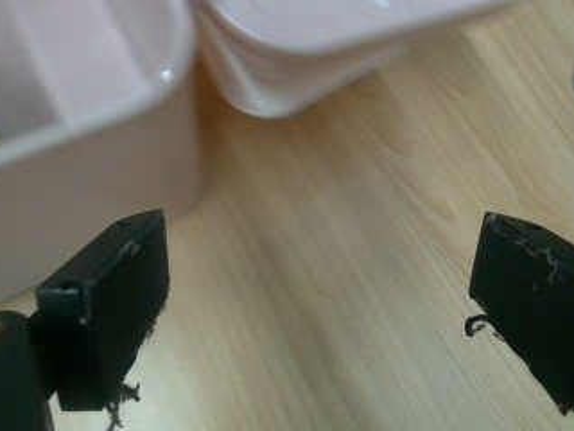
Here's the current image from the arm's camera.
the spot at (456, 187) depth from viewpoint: 249mm
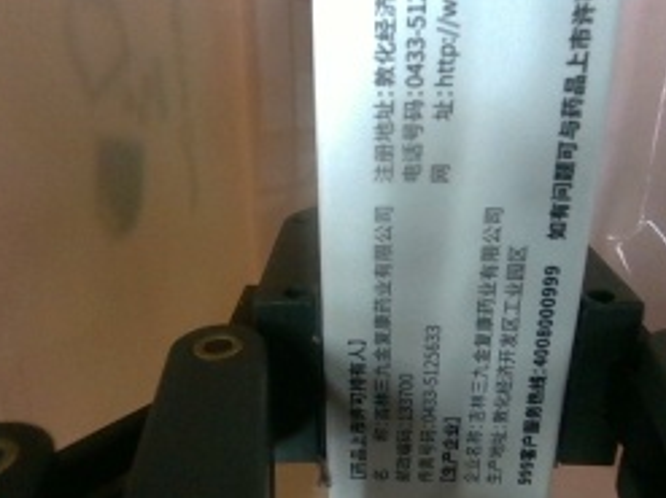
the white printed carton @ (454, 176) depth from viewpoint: 65mm
